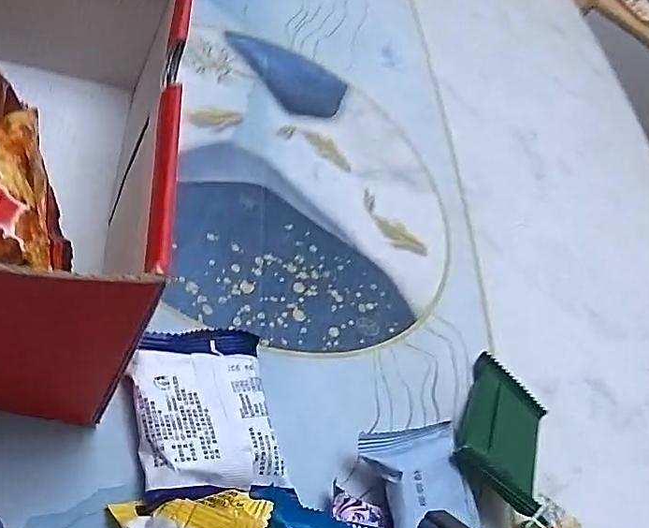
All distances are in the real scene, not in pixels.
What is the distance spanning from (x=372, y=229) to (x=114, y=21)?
0.182m

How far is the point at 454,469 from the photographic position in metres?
0.307

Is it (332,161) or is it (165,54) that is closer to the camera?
(165,54)

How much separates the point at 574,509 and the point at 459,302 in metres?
0.135

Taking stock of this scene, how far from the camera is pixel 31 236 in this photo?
227 mm

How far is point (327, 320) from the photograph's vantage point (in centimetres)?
34.6

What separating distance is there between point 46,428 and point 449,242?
27.0 cm

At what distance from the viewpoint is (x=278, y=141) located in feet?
1.335

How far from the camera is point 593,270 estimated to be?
500 millimetres

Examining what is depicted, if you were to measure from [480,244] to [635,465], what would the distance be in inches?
6.84

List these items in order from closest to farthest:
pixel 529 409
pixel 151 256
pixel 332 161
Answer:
pixel 151 256, pixel 529 409, pixel 332 161

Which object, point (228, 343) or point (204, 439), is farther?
point (228, 343)

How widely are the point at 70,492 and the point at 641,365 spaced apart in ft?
1.308

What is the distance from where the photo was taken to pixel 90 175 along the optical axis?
0.326m

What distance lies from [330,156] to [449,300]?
0.364 feet

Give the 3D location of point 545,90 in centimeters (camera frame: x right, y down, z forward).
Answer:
(21.7, -17.1, 64.5)

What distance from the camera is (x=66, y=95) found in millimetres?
349

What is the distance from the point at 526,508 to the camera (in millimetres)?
307

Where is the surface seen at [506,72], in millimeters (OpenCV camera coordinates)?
(172, -179, 622)

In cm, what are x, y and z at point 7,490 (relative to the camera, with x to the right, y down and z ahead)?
(-11.4, 8.1, 22.6)

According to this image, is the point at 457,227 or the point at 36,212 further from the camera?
the point at 457,227

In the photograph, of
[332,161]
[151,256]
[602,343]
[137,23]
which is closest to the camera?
[151,256]

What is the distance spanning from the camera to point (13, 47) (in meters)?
0.337
